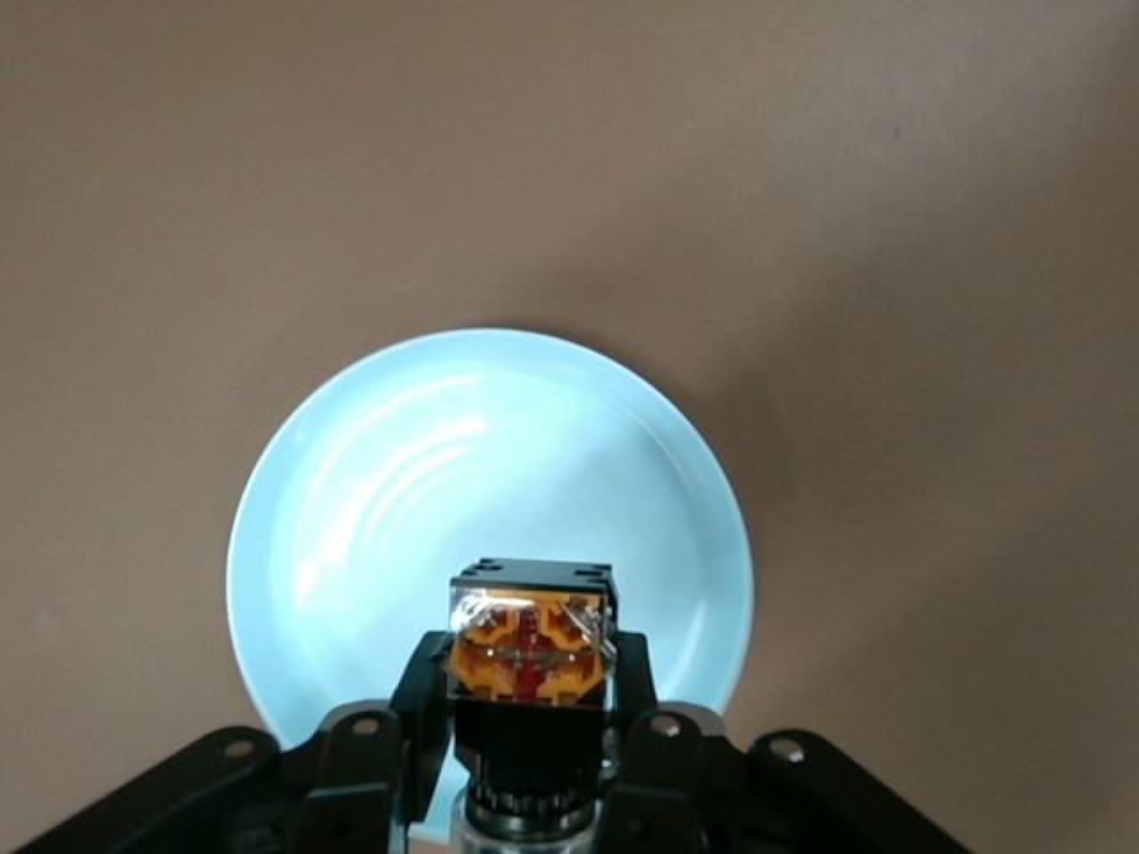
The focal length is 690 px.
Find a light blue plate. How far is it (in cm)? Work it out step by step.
Pixel: (456, 449)
Opposite edges: (230, 551), (737, 507)
Size in pixels = √((737 - 230)² + (551 - 507)²) = 509 px
Physical size ≈ 18.2 cm
Depth = focal length · physical size / size in pixels = 690 · 18.2 / 509 = 24.7 cm
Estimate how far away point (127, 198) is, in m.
0.253
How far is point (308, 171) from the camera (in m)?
0.253
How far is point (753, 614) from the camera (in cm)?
26.6
